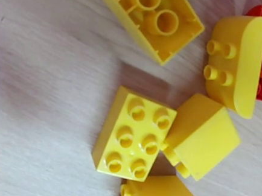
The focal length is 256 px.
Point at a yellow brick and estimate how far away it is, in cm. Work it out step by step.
Location: (135, 139)
Edge pixels: (114, 175), (148, 99)
Apparent span = sqrt((148 - 114)^2 + (175 - 99)^2) = 83 px
Real span ≈ 4.6 cm
Depth = focal length * real span / apparent span = 256 * 4.6 / 83 = 14.2 cm
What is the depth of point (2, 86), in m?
0.120
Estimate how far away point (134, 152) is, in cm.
13.8
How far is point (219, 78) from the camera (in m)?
0.148
